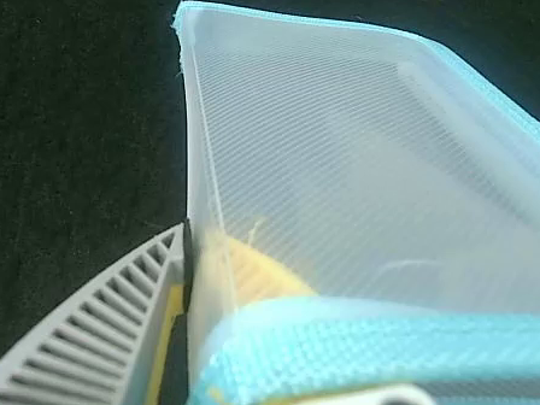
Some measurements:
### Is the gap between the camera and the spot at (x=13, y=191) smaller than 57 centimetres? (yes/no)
Yes

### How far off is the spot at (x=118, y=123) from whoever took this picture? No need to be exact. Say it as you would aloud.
Twenty-six centimetres

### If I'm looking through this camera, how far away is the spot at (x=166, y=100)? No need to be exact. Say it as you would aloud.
Twenty-six centimetres

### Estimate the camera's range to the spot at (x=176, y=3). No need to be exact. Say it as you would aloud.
Twenty-nine centimetres

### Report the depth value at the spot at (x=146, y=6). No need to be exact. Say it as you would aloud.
Twenty-nine centimetres

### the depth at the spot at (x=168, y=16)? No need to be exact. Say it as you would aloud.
Twenty-nine centimetres

